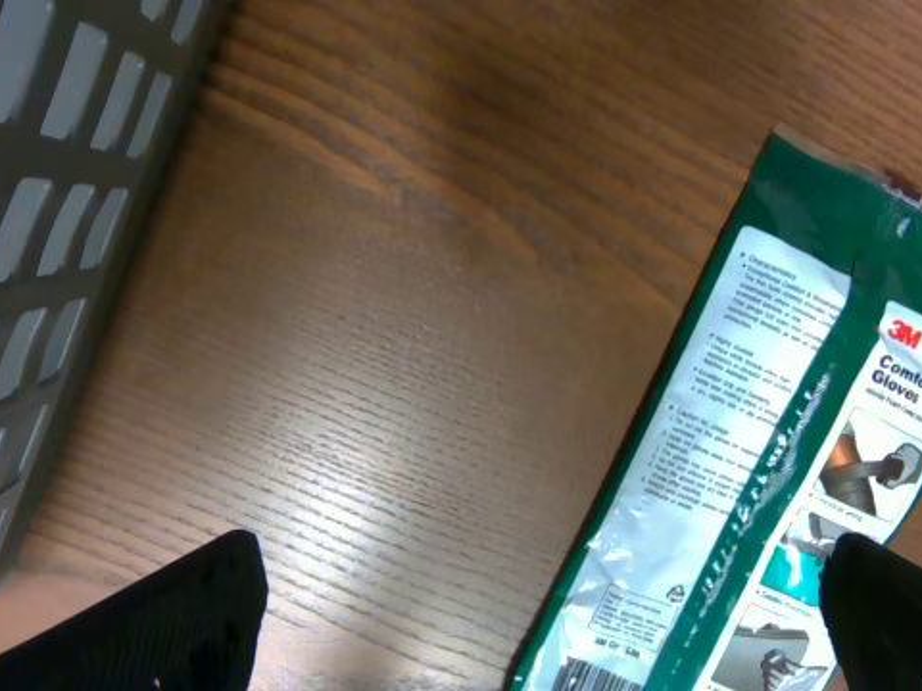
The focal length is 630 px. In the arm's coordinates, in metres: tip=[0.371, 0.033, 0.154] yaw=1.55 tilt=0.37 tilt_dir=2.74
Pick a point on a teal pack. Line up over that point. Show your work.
Teal pack: at (855, 309)
Where the gripper would land: (480, 386)
Error right in the image ≈ 0.153 m
Error up in the image ≈ 0.032 m
Image right, in the arm's axes = (cos(yaw), sin(yaw)) = (cos(1.55), sin(1.55)) = (0.021, 1.000)
Image up, in the arm's axes = (-sin(yaw), cos(yaw)) = (-1.000, 0.021)
Move = error right × image right + error up × image up = 0.153 × (0.021, 1.000) + 0.032 × (-1.000, 0.021) = (-0.029, 0.154) m
Goal = tip + move = (0.371, 0.033) + (-0.029, 0.154) = (0.342, 0.187) m
Length of the move = √((-0.029)² + 0.154²) = 0.157 m
Lined up to begin with (within 0.02 m)? 0.157 ≥ 0.02, so no
